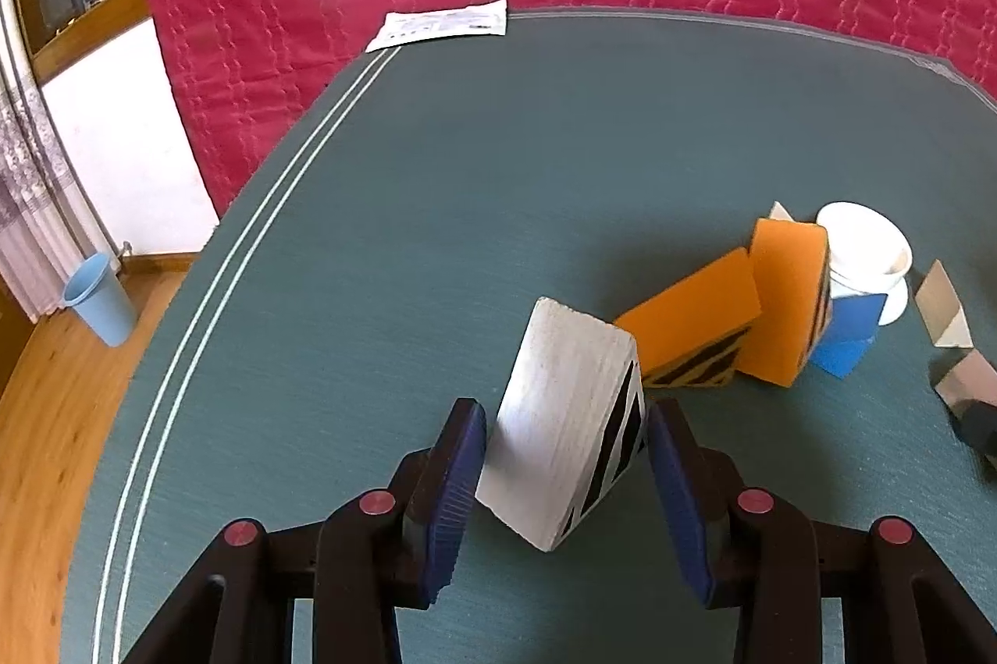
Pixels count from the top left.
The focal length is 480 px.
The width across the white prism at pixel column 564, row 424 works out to 0.037 meters.
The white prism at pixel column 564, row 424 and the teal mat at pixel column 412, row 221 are 0.159 meters apart.
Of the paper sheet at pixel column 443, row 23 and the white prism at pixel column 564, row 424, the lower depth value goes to the white prism.
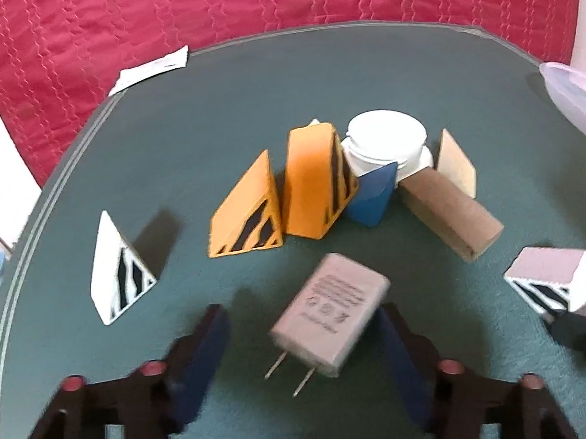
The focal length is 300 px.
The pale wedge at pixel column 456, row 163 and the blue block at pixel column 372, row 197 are 0.062 meters apart.
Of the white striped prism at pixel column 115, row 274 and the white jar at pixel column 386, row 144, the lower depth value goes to the white striped prism.
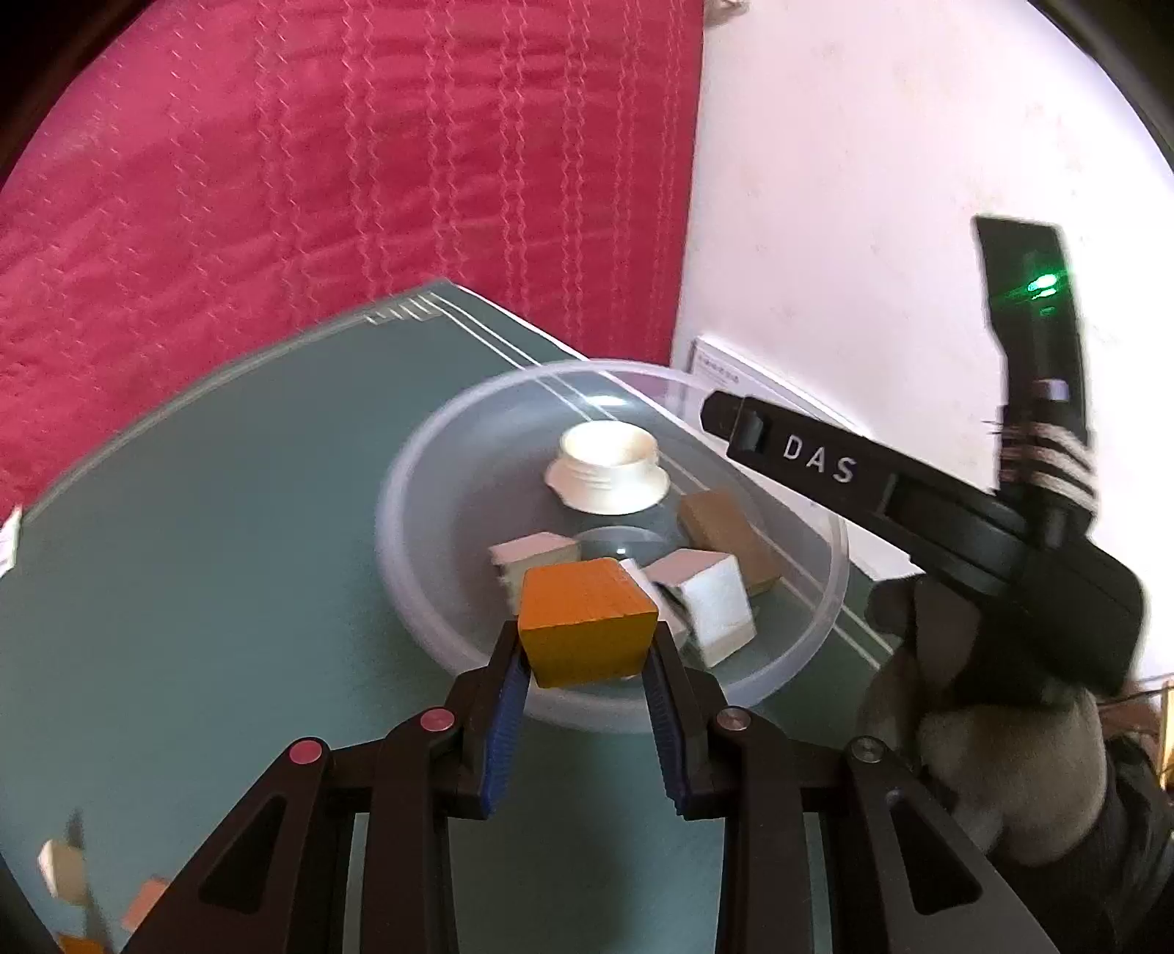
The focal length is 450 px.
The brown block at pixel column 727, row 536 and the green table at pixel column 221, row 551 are 0.287 meters apart.
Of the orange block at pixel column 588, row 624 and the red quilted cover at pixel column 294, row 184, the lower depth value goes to the orange block.
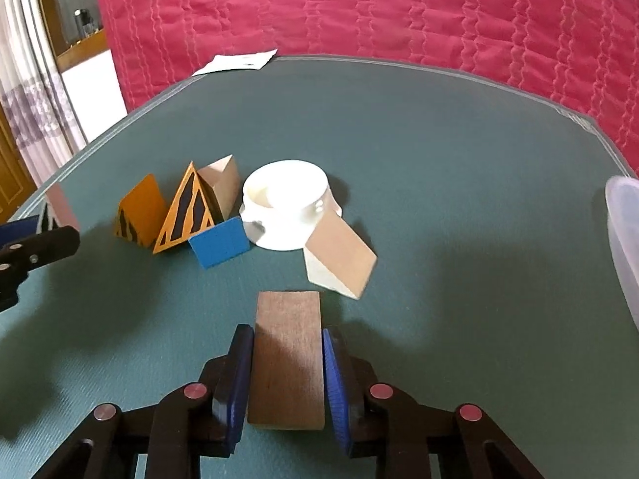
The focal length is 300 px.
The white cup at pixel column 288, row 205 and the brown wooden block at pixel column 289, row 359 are 0.084 meters apart.
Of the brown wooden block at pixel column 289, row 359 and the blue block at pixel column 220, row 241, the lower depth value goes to the brown wooden block.
